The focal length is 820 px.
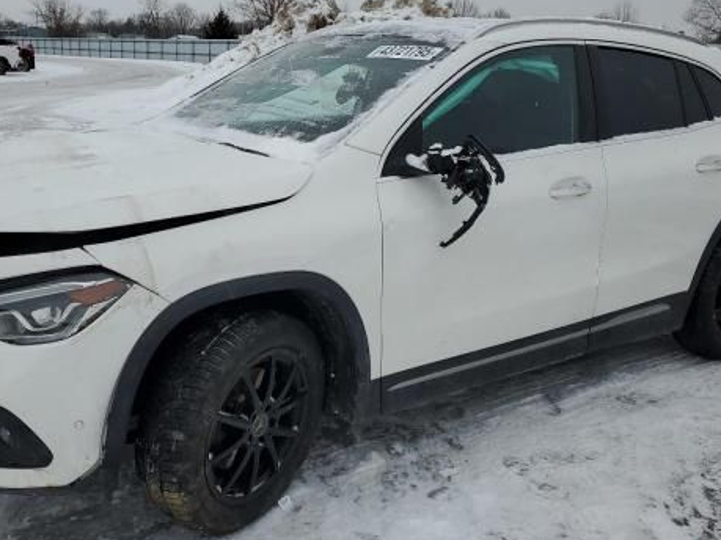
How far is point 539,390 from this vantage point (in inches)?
157

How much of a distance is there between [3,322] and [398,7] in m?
14.7

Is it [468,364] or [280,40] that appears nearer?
[468,364]

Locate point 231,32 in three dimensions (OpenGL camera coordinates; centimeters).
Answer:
(-755, 1393, -4769)

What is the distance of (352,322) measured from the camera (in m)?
2.72

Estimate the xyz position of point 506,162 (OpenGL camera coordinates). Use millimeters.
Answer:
(552, 407, -3129)

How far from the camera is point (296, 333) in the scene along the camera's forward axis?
8.66 feet

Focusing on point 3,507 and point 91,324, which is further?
point 3,507

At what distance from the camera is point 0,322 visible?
2.13 metres

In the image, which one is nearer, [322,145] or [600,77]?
[322,145]

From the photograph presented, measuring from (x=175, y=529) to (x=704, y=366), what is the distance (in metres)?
2.96

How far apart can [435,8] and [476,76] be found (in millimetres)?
13142

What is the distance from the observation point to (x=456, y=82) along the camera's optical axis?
3.01 m

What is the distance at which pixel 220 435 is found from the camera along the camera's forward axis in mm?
2561

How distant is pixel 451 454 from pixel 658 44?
2.14m

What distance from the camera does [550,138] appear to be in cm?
330

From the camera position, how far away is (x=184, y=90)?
1847 centimetres

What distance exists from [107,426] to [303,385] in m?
0.70

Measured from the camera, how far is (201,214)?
2.40 metres

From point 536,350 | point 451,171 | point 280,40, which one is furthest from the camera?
point 280,40

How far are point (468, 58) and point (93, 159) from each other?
1411mm

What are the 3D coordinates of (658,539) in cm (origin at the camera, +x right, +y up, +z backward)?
(102, -92, -282)

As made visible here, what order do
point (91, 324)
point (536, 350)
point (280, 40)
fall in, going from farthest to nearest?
point (280, 40) > point (536, 350) > point (91, 324)
